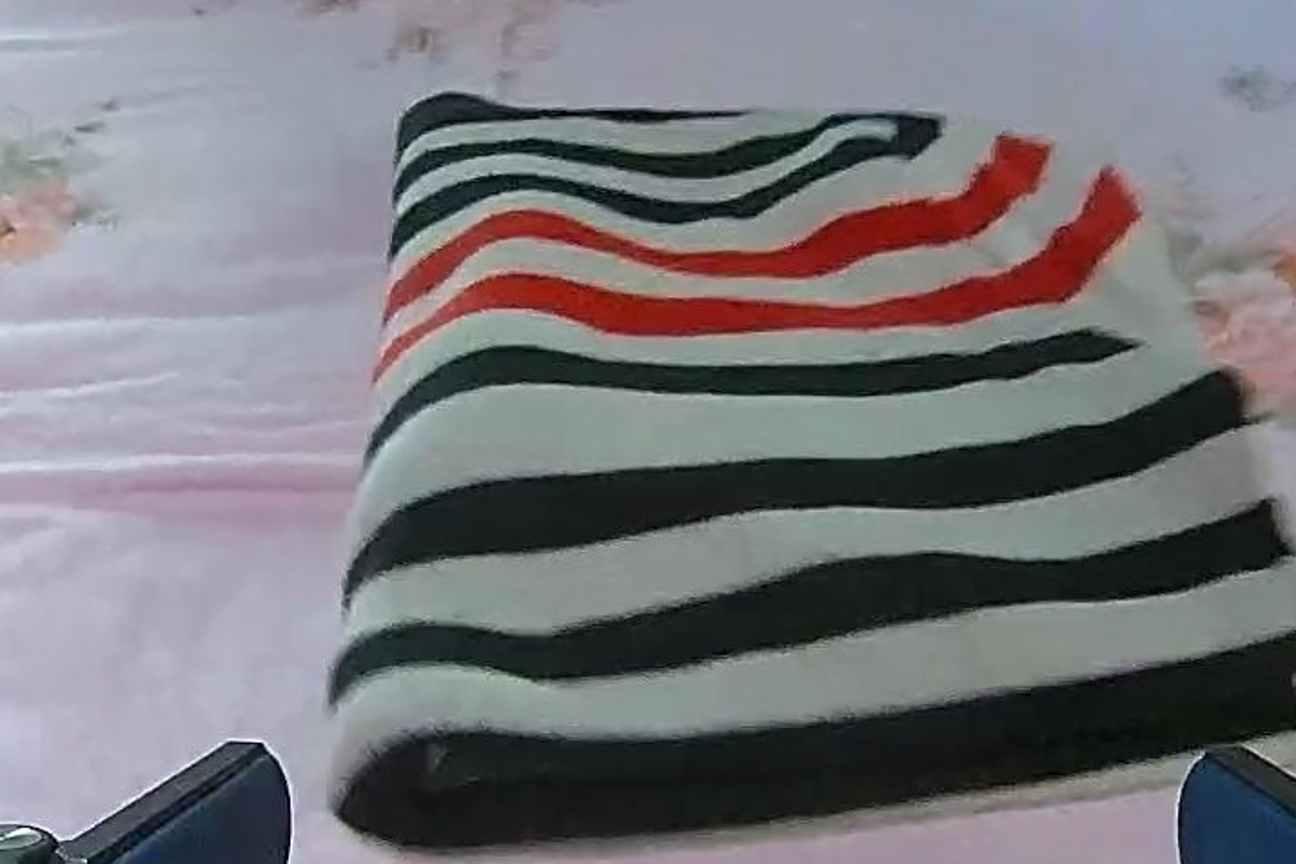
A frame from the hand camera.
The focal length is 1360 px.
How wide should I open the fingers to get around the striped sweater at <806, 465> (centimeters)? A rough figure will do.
approximately 21 cm
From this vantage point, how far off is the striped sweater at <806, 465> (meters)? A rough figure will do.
approximately 0.30 m
